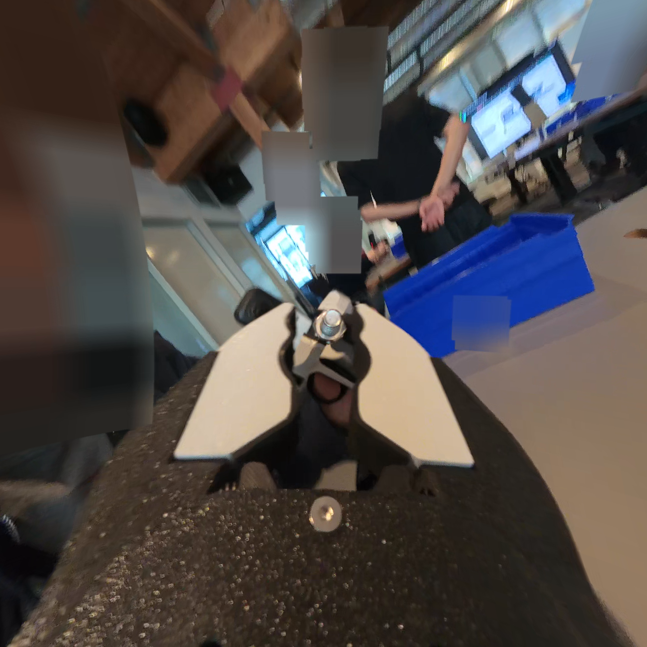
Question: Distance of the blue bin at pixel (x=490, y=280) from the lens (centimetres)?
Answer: 35.8 cm

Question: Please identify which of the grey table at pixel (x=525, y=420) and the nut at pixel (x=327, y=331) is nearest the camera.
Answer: the nut

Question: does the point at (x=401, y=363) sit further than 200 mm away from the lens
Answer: no

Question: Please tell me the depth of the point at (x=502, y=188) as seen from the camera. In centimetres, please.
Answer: 453.8 cm

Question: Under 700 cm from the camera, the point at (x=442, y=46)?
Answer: yes

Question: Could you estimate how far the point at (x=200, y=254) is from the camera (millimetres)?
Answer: 3142 mm

